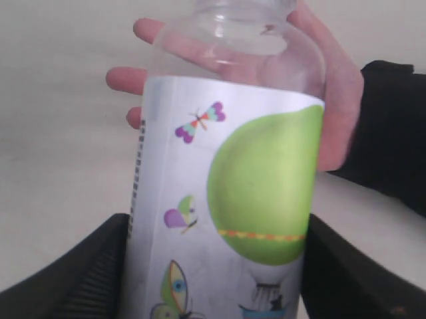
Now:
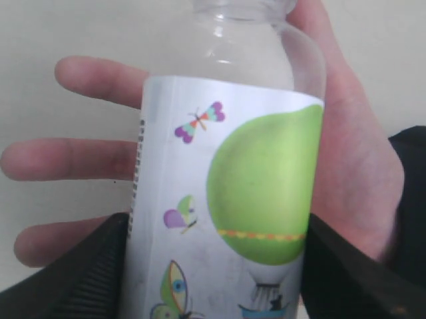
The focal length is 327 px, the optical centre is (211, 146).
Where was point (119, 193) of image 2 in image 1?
hidden
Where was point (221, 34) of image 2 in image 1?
moved
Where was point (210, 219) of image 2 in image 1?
moved
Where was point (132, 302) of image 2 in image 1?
on the gripper
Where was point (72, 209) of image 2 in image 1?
hidden
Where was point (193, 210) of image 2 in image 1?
moved
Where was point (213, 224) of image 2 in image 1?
moved
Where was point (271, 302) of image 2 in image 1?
on the gripper
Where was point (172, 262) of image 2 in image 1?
moved
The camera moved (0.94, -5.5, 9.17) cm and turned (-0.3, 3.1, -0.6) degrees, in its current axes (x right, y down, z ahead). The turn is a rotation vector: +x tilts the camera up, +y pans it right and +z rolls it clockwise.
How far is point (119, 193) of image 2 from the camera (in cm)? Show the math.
In image 1: hidden, so can't triangulate
Estimated depth ≈ 20.1 cm
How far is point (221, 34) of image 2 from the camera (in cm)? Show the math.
In image 1: it moved, so can't triangulate
Estimated depth ≈ 9.7 cm
